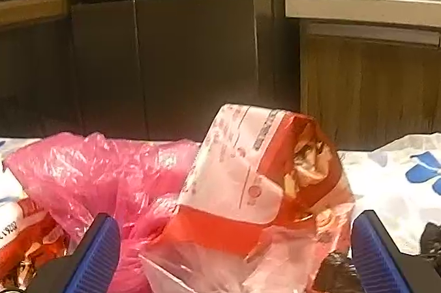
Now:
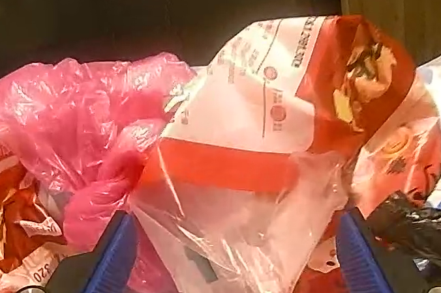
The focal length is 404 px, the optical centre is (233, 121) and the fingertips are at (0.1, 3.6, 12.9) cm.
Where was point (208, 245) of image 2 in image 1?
out of view
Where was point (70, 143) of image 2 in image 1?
[106, 206]
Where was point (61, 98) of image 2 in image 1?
[100, 168]
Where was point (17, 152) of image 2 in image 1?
[49, 208]
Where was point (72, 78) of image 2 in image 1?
[101, 151]
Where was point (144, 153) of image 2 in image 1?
[170, 219]
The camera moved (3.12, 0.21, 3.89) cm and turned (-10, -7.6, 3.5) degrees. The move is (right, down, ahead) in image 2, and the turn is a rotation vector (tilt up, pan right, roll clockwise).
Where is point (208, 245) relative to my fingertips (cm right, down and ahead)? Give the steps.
Same point in image 1: out of view, so can't triangulate
Depth ≈ 12.0 cm
Right of the camera = (x − centre x) × depth / focal length = (208 − 233) × 12.0 / 404 = -0.7 cm
Down from the camera = (y − centre y) × depth / focal length = (245 − 121) × 12.0 / 404 = 3.7 cm
From the fingertips = (right, down, depth) − fingertips = (-0.7, 3.7, 12.0) − (0.1, 3.6, 12.9) = (-0.8, 0.1, -0.9) cm
Is that point where the fingertips would close? yes
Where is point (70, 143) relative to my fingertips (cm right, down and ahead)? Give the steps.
Same point in image 1: (106, 206)
Lens distortion: noticeable, but triangulation still works here
Corrected for the turn = (106, 206) rotated by (10, 7.6, -3.5) degrees = (168, 138)
Disparity in x = 168 − 70 = 98 px
Pixels from centre = 168 − 233 = -65 px
Depth = (focal length × move right − pixels from centre × move ahead) / disparity = (404 × 3.12 − (-65) × 3.89) / 98 = (1260.48 − (-252.85)) / 98 = 1513.33 / 98 = 15.4 cm
Right of the camera ≈ -6.6 cm
Down from the camera ≈ 0.9 cm
From the fingertips = (right, down, depth) − fingertips = (-6.6, 0.9, 15.4) − (0.1, 3.6, 12.9) = (-6.7, -2.7, 2.5) cm
Is that point where the fingertips would close? no
